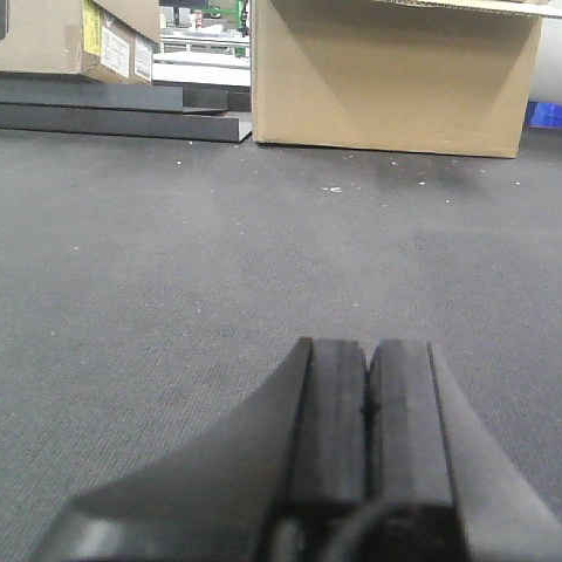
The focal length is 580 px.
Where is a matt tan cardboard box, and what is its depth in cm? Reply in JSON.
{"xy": [402, 75], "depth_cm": 90.8}
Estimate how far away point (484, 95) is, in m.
0.938
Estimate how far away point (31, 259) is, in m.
0.482
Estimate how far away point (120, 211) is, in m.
0.605
